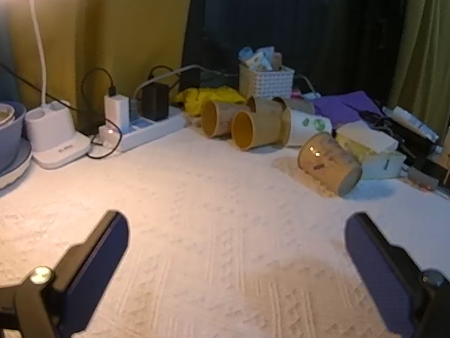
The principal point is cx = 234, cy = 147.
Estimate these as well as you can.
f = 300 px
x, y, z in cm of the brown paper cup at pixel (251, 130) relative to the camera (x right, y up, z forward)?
(3.1, 1.4, 52.7)

